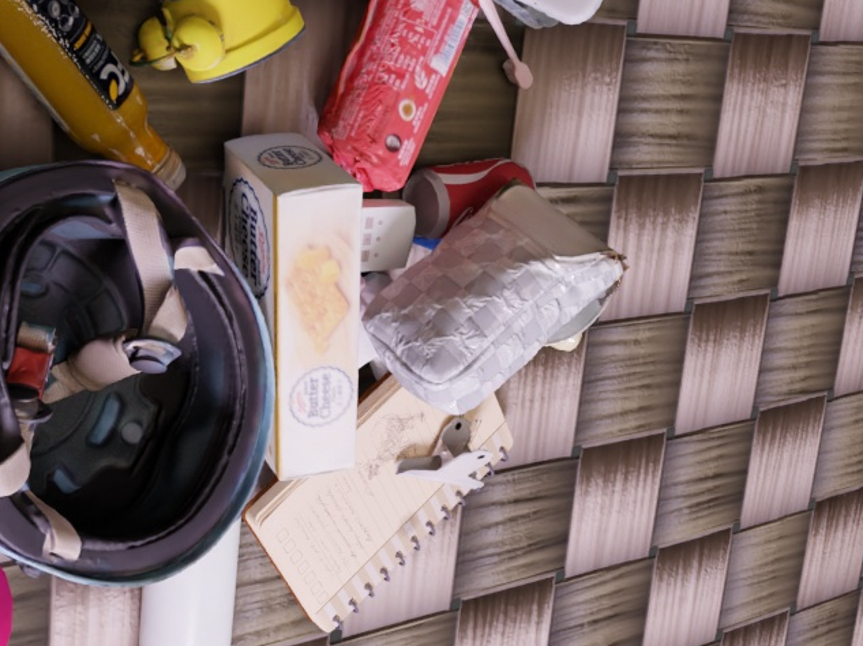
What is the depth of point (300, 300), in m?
0.797
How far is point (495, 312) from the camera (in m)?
0.837
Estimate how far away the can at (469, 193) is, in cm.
94.9
